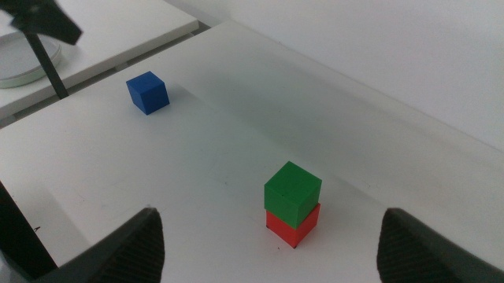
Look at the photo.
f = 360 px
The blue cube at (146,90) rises 5 centimeters from the table.
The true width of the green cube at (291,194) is 6 centimeters.
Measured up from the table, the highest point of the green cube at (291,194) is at 11 centimeters.
